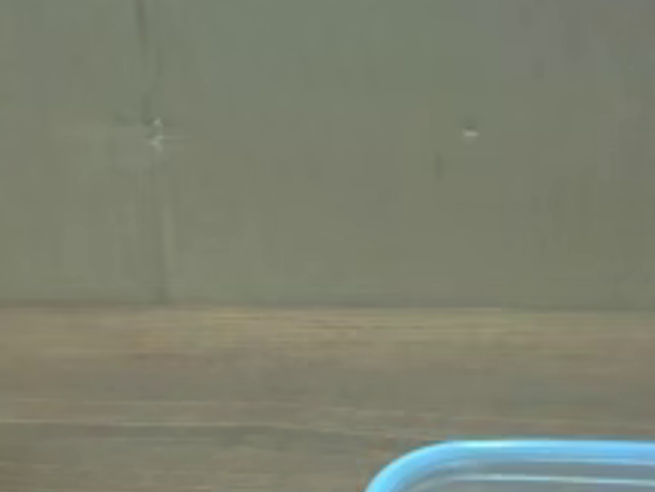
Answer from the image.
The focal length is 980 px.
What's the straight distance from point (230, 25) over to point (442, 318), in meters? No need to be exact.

They're about 0.22 m apart.

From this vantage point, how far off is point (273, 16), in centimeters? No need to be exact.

It's about 59 cm away.

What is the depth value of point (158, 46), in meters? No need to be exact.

I'd estimate 0.60 m.

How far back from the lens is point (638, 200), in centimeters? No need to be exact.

60 cm.

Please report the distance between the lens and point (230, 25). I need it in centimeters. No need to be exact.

Depth: 59 cm.

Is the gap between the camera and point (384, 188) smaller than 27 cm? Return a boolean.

False

